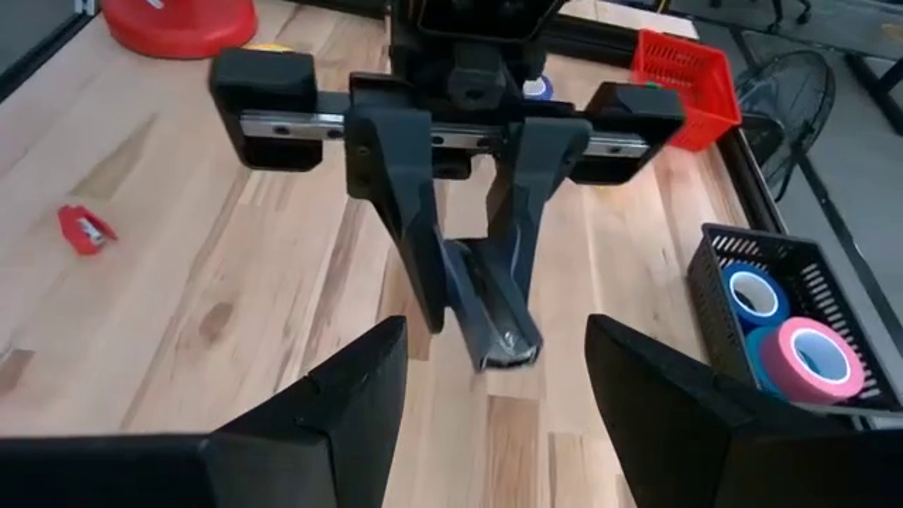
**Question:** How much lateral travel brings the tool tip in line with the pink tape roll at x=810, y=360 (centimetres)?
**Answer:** 25.4 cm right

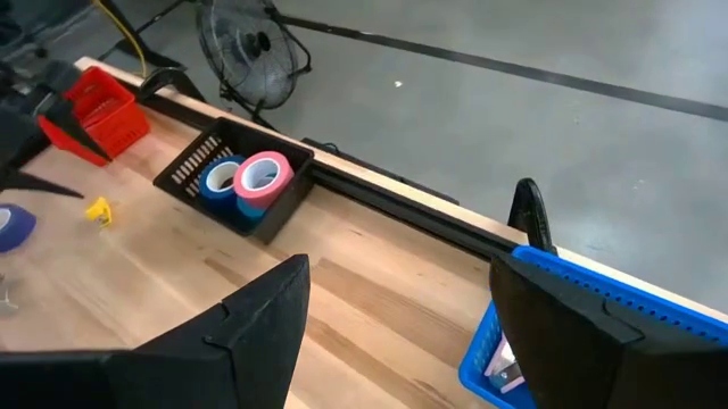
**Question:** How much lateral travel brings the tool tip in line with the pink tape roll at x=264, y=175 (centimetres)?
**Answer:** 12.6 cm left

